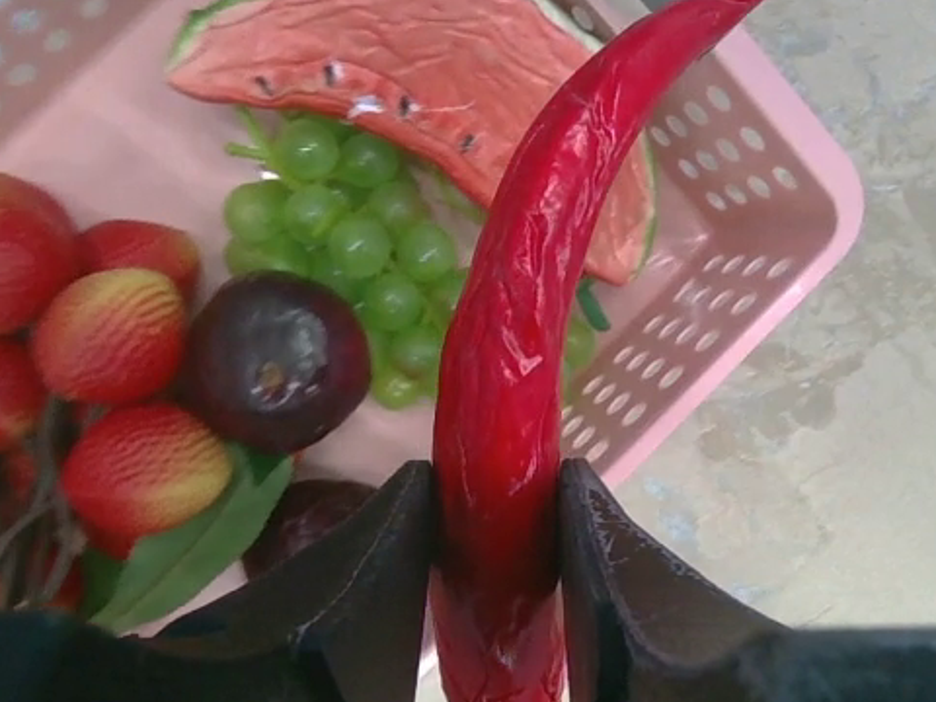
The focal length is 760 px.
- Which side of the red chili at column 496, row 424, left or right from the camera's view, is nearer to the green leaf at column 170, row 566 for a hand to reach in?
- Left
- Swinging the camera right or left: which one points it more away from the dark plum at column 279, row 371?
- Right
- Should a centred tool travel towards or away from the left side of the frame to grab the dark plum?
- Towards
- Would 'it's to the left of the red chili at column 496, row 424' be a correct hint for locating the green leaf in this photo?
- Yes
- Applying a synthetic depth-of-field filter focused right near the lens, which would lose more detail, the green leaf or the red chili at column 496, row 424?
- The green leaf
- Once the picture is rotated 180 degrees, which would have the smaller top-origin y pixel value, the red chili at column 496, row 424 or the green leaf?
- The green leaf
